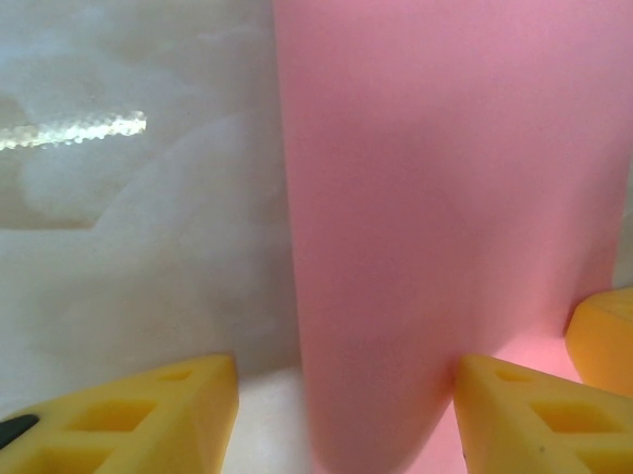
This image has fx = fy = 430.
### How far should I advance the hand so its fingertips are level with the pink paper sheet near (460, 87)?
0.017 m

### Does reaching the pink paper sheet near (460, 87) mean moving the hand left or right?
Right

